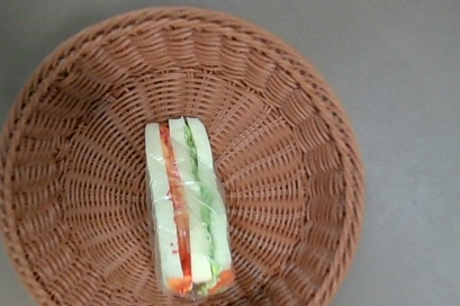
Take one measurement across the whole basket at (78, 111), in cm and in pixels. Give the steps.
True size: about 28.8 cm
Edge pixels: (25, 88), (333, 293)
Size in pixels = sqrt((333 - 25)^2 + (293 - 88)^2) = 370 px
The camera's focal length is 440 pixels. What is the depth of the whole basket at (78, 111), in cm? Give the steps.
Distance = focal length * true size / size in pixels = 440 * 28.8 / 370 = 34.2 cm
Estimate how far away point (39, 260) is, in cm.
36.9
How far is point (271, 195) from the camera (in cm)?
37.4
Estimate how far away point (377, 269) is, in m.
0.40
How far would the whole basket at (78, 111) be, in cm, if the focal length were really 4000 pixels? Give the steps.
Distance = focal length * true size / size in pixels = 4000 * 28.8 / 370 = 311.4 cm
